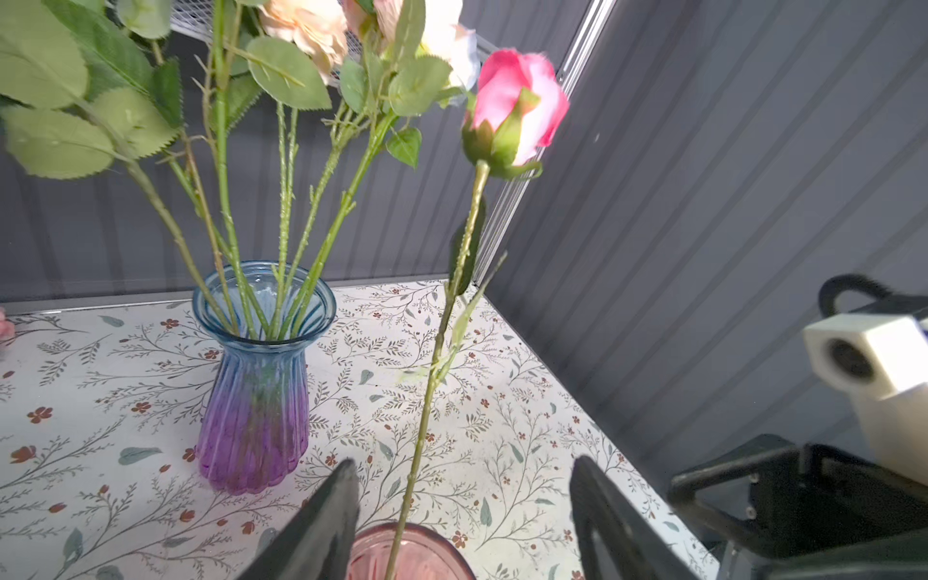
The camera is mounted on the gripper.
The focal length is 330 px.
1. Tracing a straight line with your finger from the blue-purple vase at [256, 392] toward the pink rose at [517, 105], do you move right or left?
right
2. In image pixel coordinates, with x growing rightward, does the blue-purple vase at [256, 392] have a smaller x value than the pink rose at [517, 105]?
yes
